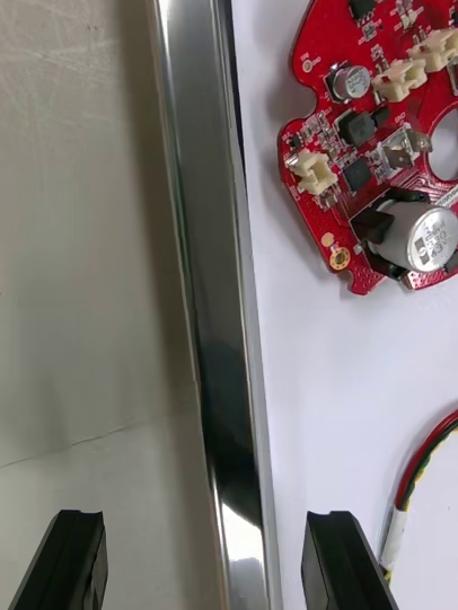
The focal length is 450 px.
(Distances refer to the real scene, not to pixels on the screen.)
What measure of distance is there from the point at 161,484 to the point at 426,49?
13.7 centimetres

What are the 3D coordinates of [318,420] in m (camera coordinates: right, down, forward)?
(0.028, 0.036, 0.139)

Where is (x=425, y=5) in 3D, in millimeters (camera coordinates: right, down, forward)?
(49, -75, 113)

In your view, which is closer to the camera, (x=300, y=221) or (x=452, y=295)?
(x=300, y=221)

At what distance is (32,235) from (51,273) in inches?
0.39

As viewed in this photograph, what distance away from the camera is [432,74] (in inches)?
4.68

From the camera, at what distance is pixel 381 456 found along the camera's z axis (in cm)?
15.1

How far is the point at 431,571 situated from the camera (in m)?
0.17

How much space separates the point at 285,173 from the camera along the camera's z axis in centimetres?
11.2

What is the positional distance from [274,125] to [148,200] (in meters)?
0.04

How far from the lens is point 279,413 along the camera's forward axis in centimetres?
13.5

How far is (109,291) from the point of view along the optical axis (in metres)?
0.11

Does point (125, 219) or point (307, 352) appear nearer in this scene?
point (125, 219)

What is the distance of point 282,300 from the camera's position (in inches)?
4.96

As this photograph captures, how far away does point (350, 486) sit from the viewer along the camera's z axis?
0.493 feet

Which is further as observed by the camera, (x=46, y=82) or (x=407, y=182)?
(x=407, y=182)

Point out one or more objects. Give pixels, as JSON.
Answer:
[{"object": "metal tray", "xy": [196, 230]}]

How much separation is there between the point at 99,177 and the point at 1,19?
3.7cm
